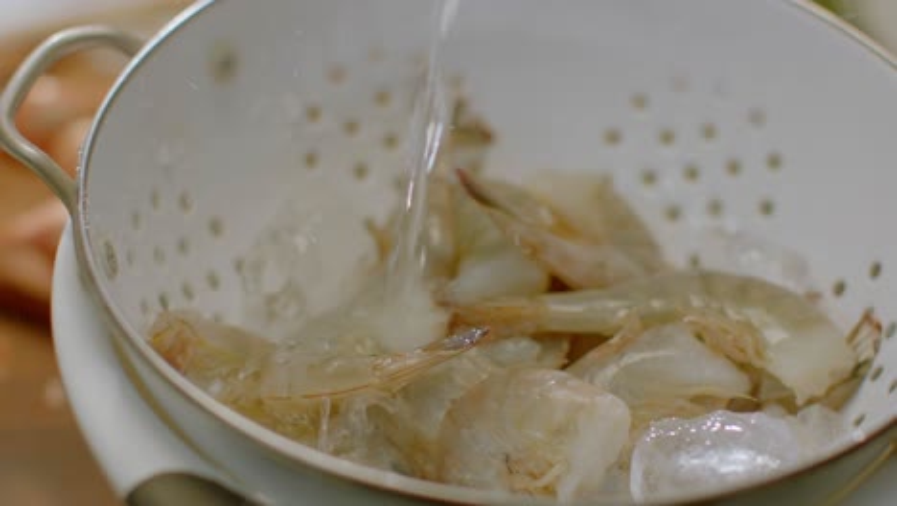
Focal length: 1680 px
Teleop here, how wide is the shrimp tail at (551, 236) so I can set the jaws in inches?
~0.5 inches
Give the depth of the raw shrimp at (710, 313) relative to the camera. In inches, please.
~16.3 inches
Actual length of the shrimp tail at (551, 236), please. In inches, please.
~2.1 inches
